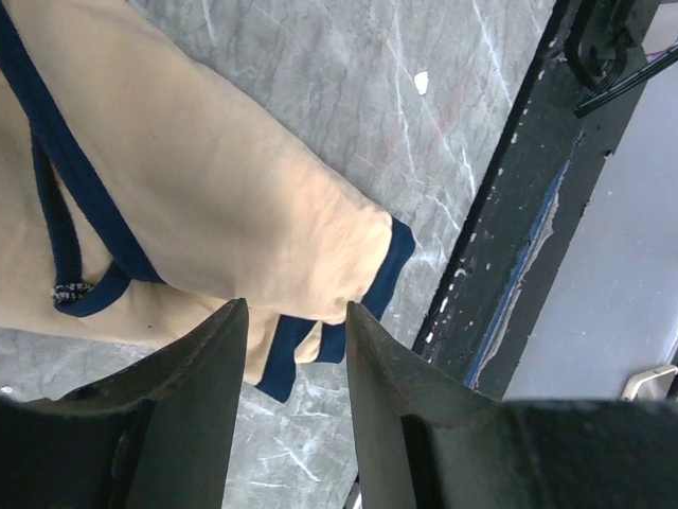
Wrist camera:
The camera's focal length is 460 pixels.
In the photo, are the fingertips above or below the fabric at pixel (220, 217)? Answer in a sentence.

The fingertips appear below the fabric at pixel (220, 217) in the photo.

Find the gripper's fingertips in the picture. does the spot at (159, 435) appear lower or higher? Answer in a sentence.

The spot at (159, 435) is lower in the picture.

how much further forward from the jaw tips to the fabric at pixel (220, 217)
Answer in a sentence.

Looking down the gripper's axis, the fingertips are behind the fabric at pixel (220, 217) by 2.4cm.

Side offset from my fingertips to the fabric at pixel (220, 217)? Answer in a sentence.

To line the gripper up with the fabric at pixel (220, 217), it needs to move 2.5cm left.

